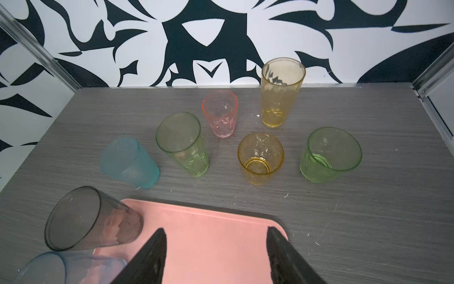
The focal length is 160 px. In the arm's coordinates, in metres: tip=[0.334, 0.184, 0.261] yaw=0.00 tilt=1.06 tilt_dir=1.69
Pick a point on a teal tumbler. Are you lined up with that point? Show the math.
Teal tumbler: pixel (128, 164)
Going straight down, the gripper lands at: (242, 246)
Error right in the image ≈ -0.190 m
Error up in the image ≈ 0.120 m
Image right, in the arm's axes = (cos(yaw), sin(yaw)) = (cos(0.00), sin(0.00)) = (1.000, 0.000)
Image up, in the arm's axes = (-sin(yaw), cos(yaw)) = (0.000, 1.000)
Move = error right × image right + error up × image up = -0.190 × (1.000, 0.000) + 0.120 × (0.000, 1.000) = (-0.190, 0.120) m
Goal = tip + move = (0.334, 0.184) + (-0.190, 0.120) = (0.144, 0.304) m
Distance to move = √((-0.190)² + 0.120²) = 0.225 m
Lined up (within 0.02 m)? 0.225 ≥ 0.02, so no
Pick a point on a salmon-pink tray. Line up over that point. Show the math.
Salmon-pink tray: pixel (216, 243)
Going straight down, the gripper lands at: (242, 246)
Error right in the image ≈ -0.048 m
Error up in the image ≈ 0.006 m
Image right, in the arm's axes = (cos(yaw), sin(yaw)) = (cos(0.00), sin(0.00)) = (1.000, 0.000)
Image up, in the arm's axes = (-sin(yaw), cos(yaw)) = (0.000, 1.000)
Move = error right × image right + error up × image up = -0.048 × (1.000, 0.000) + 0.006 × (0.000, 1.000) = (-0.048, 0.006) m
Goal = tip + move = (0.334, 0.184) + (-0.048, 0.006) = (0.286, 0.190) m
Distance to move = √((-0.048)² + 0.006²) = 0.048 m
Already lined up (within 0.02 m)? 0.048 ≥ 0.02, so no
